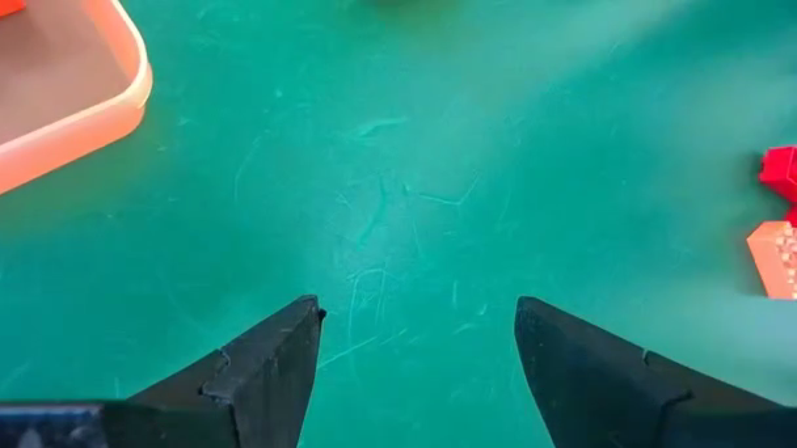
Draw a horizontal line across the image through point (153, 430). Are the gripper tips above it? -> Yes.
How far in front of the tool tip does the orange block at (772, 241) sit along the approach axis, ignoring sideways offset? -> 0.261 metres.
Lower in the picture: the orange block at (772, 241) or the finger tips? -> The finger tips are lower in the picture.
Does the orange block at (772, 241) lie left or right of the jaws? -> For the orange block at (772, 241), it's right.
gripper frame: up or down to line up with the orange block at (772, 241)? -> The gripper should go down.
